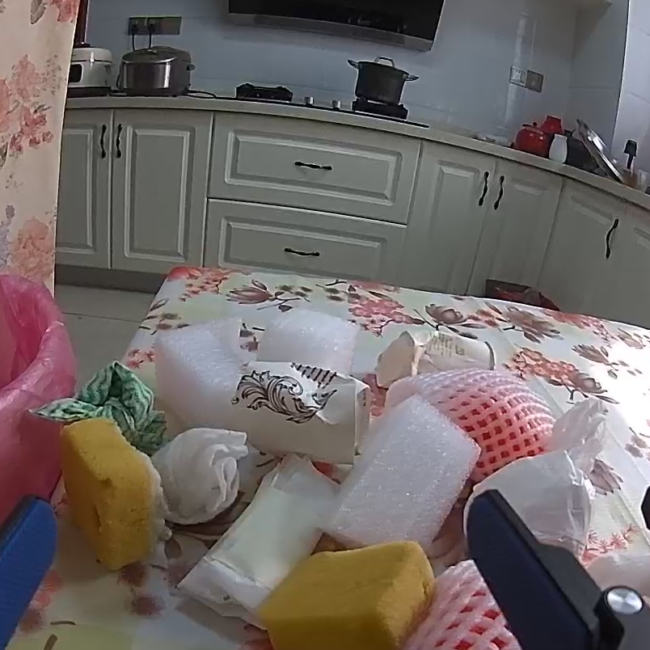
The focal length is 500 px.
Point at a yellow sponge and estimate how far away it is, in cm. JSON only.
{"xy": [347, 605], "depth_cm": 16.5}
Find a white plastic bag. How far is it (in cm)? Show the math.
Location: (199, 463)
Opposite edges: (194, 428), (214, 515)
Size in pixels = √((214 − 194)² + (515 − 428)²) = 89 px
Actual size ≈ 4.4 cm
Distance = focal length × actual size / size in pixels = 500 × 4.4 / 89 = 24.7 cm
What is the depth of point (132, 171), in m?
1.741
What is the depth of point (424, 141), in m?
1.581
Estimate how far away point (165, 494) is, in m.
0.245
